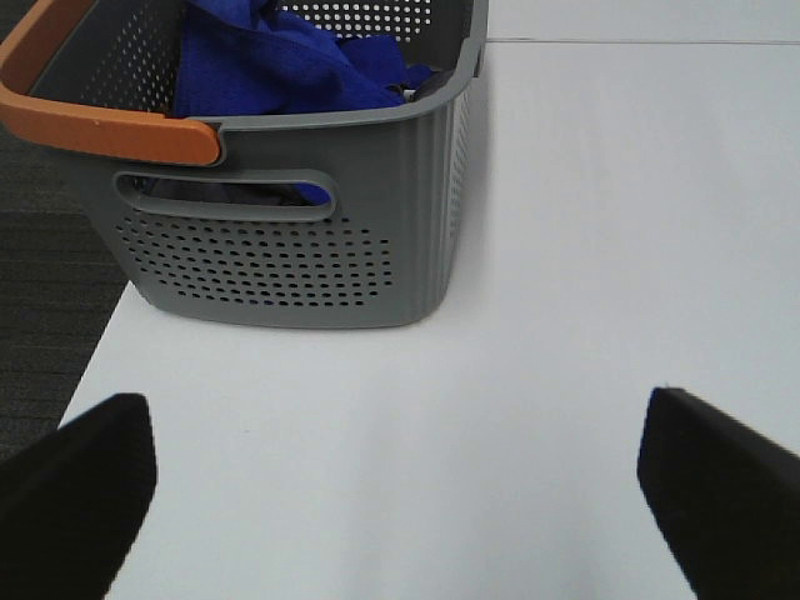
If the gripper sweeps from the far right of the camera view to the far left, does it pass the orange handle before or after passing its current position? after
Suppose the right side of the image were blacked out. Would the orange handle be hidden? no
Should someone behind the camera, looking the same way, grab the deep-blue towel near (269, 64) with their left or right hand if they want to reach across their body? right
